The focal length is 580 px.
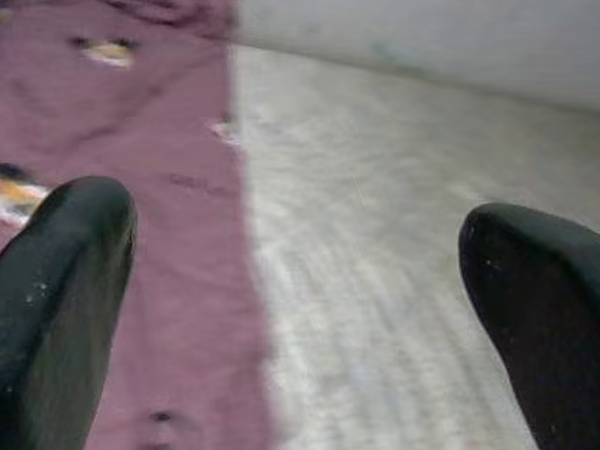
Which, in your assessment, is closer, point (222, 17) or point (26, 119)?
point (26, 119)

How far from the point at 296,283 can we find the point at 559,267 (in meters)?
0.625

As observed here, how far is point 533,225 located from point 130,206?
2.57 inches

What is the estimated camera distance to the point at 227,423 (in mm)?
489

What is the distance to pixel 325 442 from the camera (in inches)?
21.11

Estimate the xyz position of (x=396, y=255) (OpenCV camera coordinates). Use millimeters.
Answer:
(130, 40, 804)

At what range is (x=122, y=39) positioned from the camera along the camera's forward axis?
105.6cm

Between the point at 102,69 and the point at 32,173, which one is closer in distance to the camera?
the point at 32,173

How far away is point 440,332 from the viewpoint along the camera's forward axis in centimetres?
70.2

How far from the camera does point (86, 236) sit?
0.250ft

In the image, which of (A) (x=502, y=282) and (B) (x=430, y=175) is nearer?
(A) (x=502, y=282)

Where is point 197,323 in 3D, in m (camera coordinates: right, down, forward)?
(-0.101, 0.096, 0.571)

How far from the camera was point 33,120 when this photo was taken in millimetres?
773

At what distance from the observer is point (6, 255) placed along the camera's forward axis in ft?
0.233

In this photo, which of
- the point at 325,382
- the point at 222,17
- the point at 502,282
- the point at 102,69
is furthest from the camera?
the point at 222,17

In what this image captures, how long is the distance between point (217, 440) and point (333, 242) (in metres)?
0.364

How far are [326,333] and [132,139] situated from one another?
0.395 metres

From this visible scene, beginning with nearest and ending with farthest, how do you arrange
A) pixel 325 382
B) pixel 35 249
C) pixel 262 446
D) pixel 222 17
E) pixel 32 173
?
pixel 35 249, pixel 262 446, pixel 325 382, pixel 32 173, pixel 222 17

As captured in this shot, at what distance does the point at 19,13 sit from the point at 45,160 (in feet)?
1.594

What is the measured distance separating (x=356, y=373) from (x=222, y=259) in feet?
0.635

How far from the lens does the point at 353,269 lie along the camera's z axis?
29.51 inches

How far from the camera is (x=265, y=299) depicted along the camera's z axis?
659mm

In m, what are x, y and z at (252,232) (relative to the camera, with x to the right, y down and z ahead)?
(-0.063, 0.008, 0.752)
